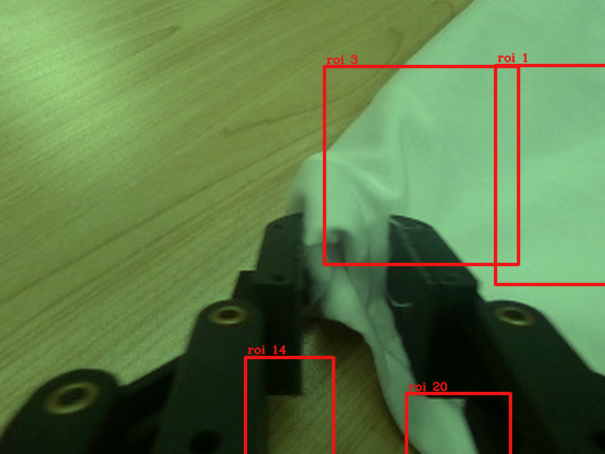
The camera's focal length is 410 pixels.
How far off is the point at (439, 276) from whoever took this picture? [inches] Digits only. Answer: 2.9
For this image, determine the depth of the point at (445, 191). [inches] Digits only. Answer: 4.7
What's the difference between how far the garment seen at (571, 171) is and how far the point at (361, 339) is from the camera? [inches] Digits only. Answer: 1.8
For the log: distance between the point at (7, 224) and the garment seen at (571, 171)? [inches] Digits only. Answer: 6.9
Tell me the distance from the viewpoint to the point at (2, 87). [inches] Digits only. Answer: 5.5
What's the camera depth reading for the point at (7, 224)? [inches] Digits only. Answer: 4.5
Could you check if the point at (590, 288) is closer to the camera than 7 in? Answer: yes
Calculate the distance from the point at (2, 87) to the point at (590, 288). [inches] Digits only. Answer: 7.5
